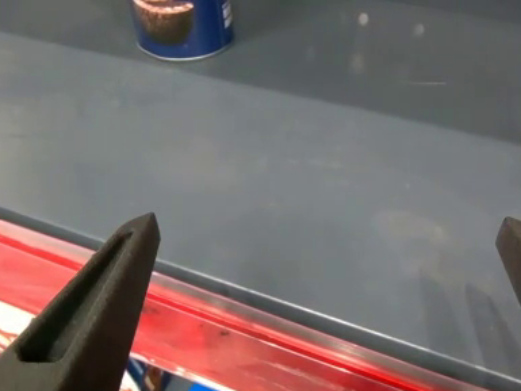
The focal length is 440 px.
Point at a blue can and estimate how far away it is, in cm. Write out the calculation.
Pixel: (183, 27)
Edges: (136, 30), (232, 30)
Size in pixels = 232 - 136 = 96 px
Actual size: about 5.7 cm
Distance = focal length * actual size / size in pixels = 440 * 5.7 / 96 = 26.1 cm
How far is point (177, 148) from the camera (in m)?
0.217
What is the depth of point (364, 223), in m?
0.186
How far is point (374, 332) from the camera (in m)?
0.156
